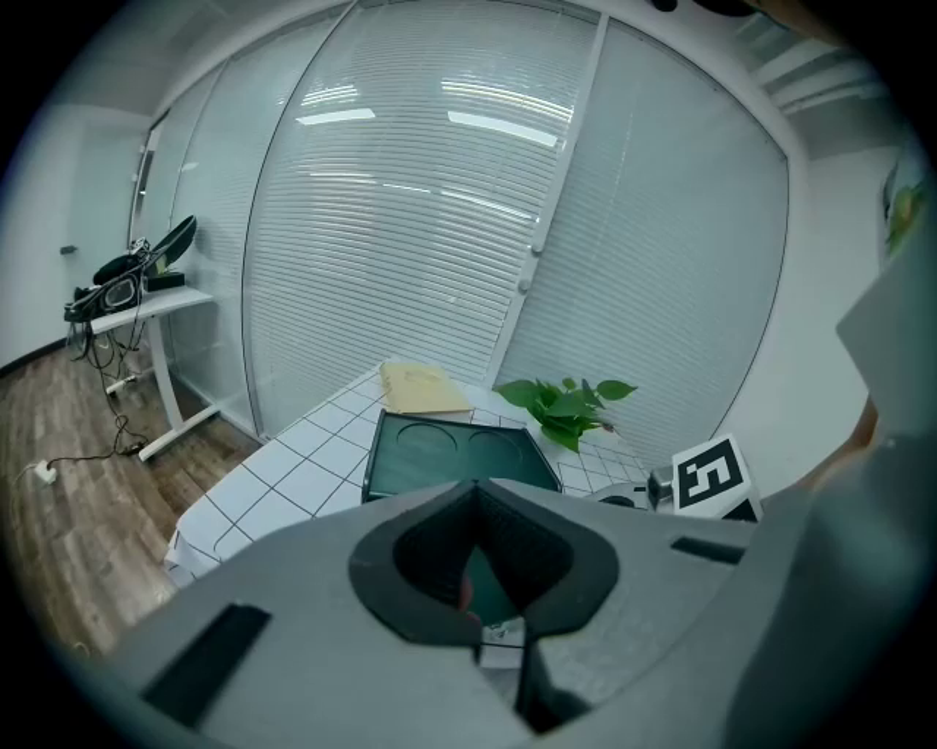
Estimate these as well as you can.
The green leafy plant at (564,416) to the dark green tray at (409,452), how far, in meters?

Just about 0.255 meters.

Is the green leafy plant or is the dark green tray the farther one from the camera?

Probably the green leafy plant.

